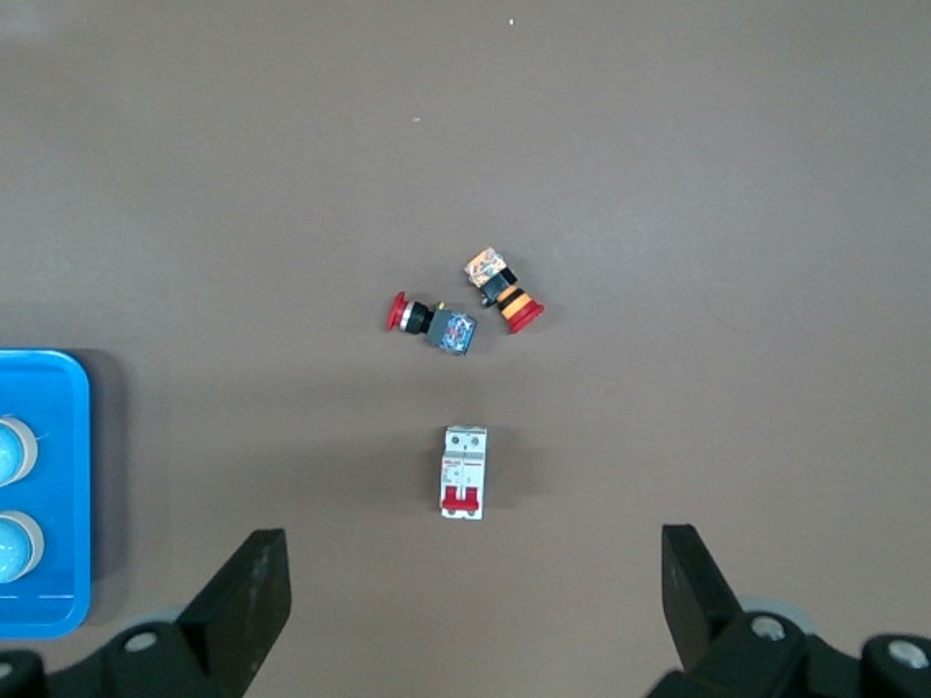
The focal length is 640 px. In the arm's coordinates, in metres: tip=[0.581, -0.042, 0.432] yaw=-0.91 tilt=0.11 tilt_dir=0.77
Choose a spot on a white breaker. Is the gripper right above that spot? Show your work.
White breaker: at (466, 472)
Going straight down, the gripper lands at: (507, 367)
Gap right in the picture ~ -0.035 m
Gap up in the picture ~ -0.083 m
Picture right, in the arm's axes = (cos(yaw), sin(yaw)) = (cos(-0.91), sin(-0.91)) = (0.614, -0.790)
Picture up, in the arm's axes = (-sin(yaw), cos(yaw)) = (0.790, 0.614)
Move = gap right * picture right + gap up * picture up = -0.035 * (0.614, -0.790) + (-0.083) * (0.790, 0.614) = (-0.087, -0.023) m
Target = tip + move = (0.581, -0.042) + (-0.087, -0.023) = (0.494, -0.065) m
Distance to move = sqrt((-0.087)**2 + (-0.023)**2) = 0.090 m
Lined up (within 0.02 m)? 0.090 >= 0.02, so no
